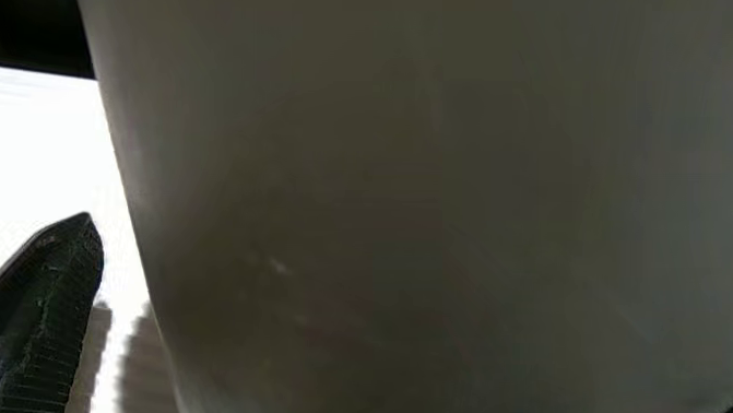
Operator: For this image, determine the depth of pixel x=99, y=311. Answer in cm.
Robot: 14.0 cm.
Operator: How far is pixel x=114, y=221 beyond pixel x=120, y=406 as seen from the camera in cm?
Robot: 3.7 cm.
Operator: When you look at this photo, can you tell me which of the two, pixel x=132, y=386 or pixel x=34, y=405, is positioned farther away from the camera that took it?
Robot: Pixel x=132, y=386.
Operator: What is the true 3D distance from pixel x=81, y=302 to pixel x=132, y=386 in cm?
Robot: 2.2 cm.
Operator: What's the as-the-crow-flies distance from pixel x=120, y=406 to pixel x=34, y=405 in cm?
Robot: 3.1 cm.
